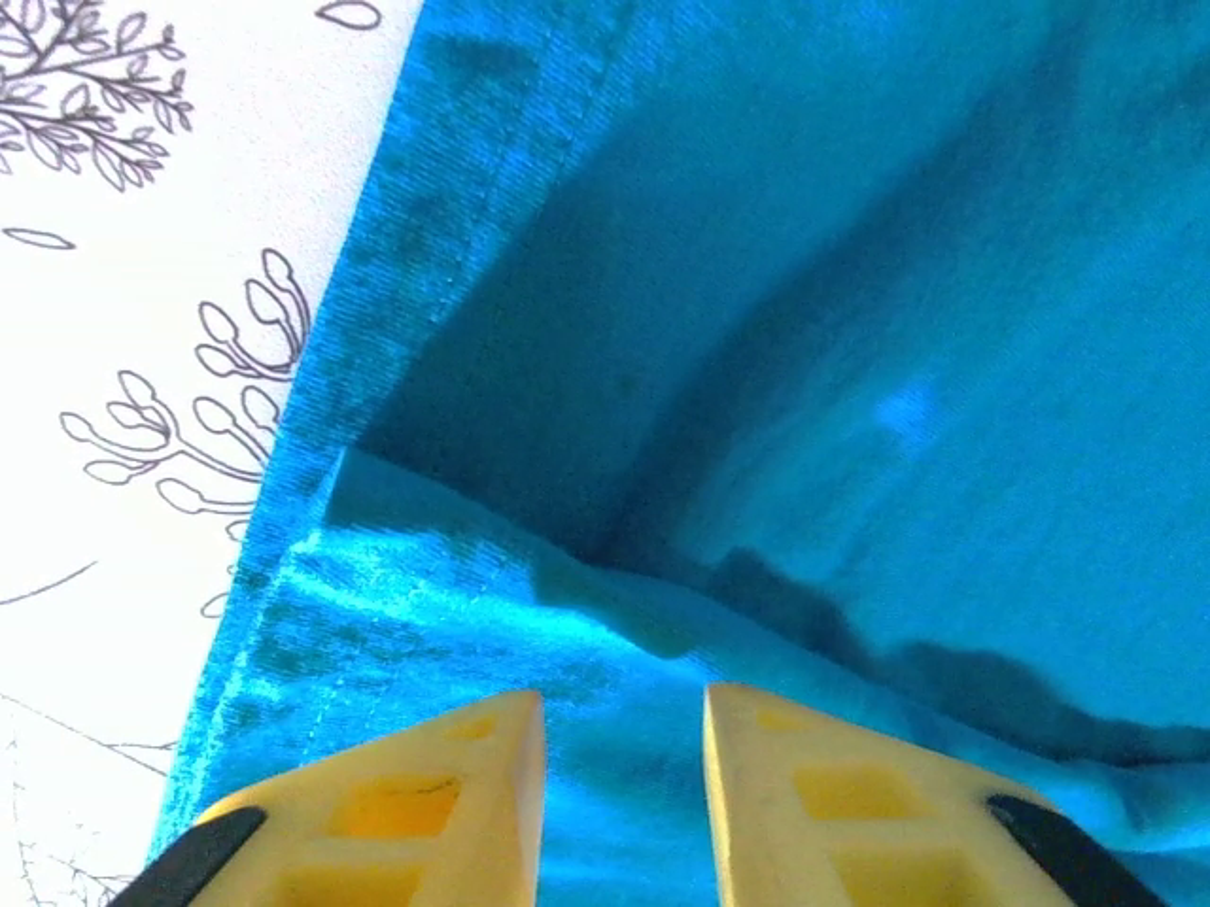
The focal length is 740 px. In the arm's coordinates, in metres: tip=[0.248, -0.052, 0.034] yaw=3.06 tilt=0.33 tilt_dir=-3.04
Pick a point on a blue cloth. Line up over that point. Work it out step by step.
Blue cloth: pixel (759, 344)
Going straight down, the gripper lands at: (594, 660)
Error right in the image: about 0.027 m
Error up in the image: about 0.043 m
Image right, in the arm's axes = (cos(yaw), sin(yaw)) = (cos(3.06), sin(3.06)) = (-0.997, 0.082)
Image up, in the arm's axes = (-sin(yaw), cos(yaw)) = (-0.082, -0.997)
Move = error right * image right + error up * image up = 0.027 * (-0.997, 0.082) + 0.043 * (-0.082, -0.997) = (-0.030, -0.041) m
Goal = tip + move = (0.248, -0.052) + (-0.030, -0.041) = (0.218, -0.093) m
Length of the move = sqrt((-0.030)^2 + (-0.041)^2) = 0.051 m
Lined up before moving (within 0.02 m)? 0.051 >= 0.02, so no
